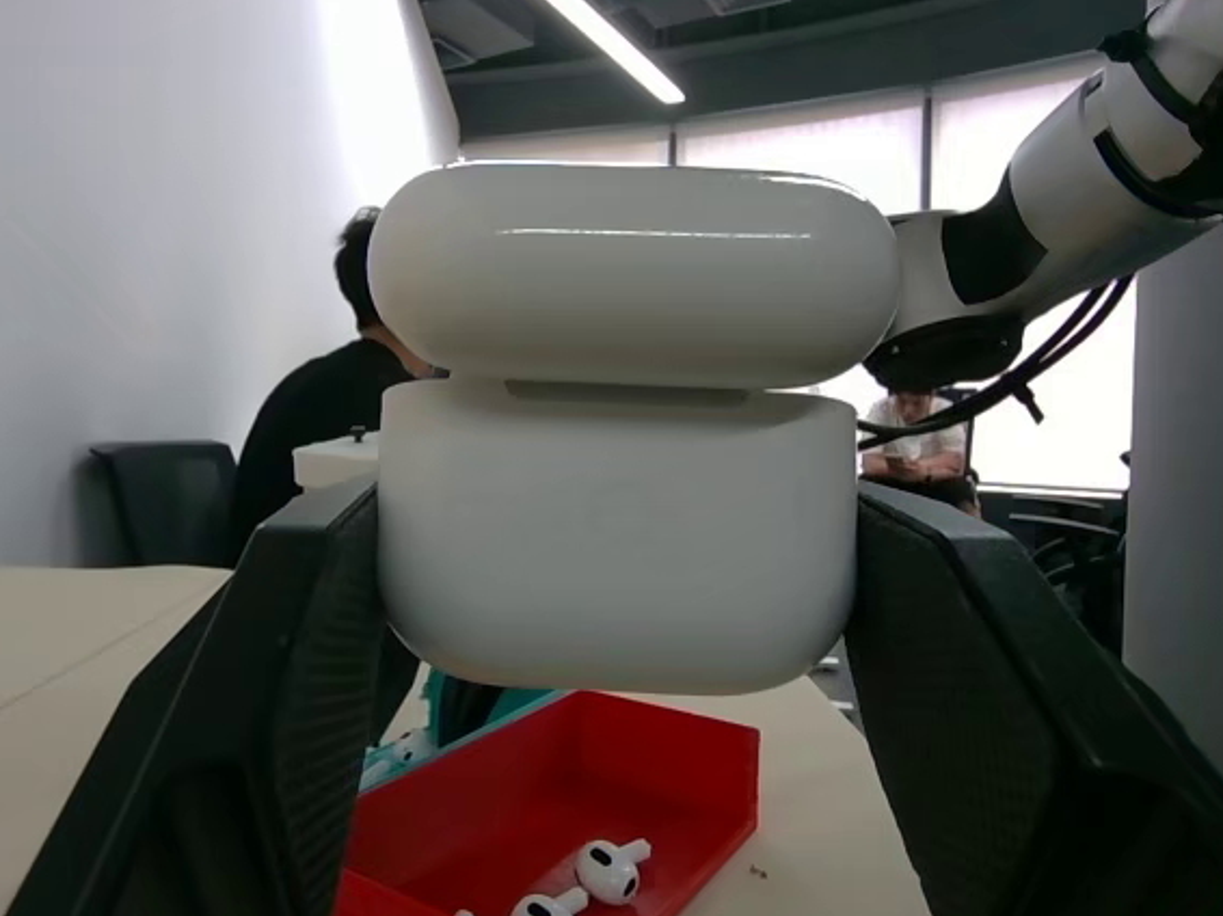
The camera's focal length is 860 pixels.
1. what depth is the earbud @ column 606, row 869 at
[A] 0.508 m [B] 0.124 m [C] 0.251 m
[C] 0.251 m
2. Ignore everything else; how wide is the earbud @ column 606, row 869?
0.019 m
